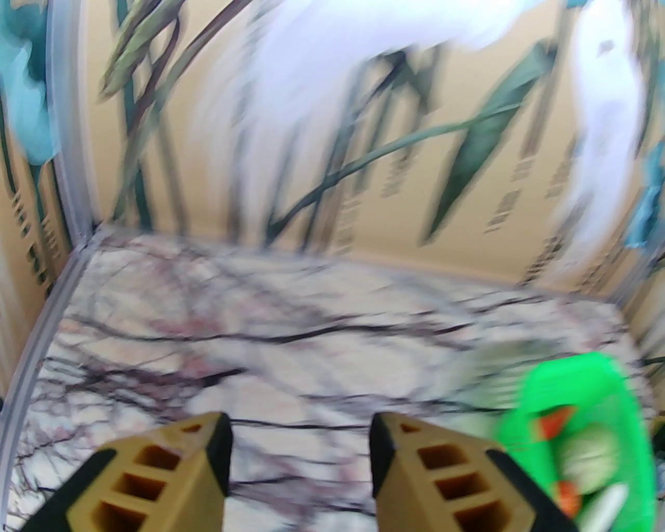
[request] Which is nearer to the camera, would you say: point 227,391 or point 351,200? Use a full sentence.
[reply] In the depth comparison of point 227,391 and point 351,200, the closer one is point 227,391.
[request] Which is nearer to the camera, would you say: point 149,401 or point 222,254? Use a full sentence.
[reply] In the depth comparison of point 149,401 and point 222,254, the closer one is point 149,401.
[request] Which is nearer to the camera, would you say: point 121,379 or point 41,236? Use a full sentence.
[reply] In the depth comparison of point 121,379 and point 41,236, the closer one is point 121,379.
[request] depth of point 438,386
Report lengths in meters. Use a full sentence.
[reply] Measured from the camera, point 438,386 is 0.366 m away.
